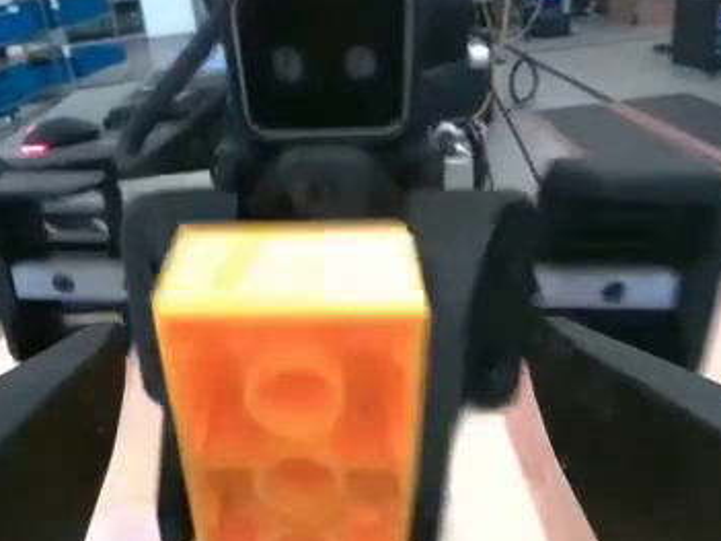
Is pixel (719, 120) nearer to the point the photo was taken from than pixel (270, 1)? -> no
whats closer to the camera pixel (664, 184) or pixel (120, 48) -> Pixel (664, 184) is the nearer one.
What's the distance to pixel (699, 490) from the camera position? [metres] -> It's 0.077 metres away.
Tell me if pixel (405, 91) is beyond 0.1 metres from the camera. -> yes
Give me the range from the camera to pixel (514, 348). [metres] -> Close to 0.166 metres.
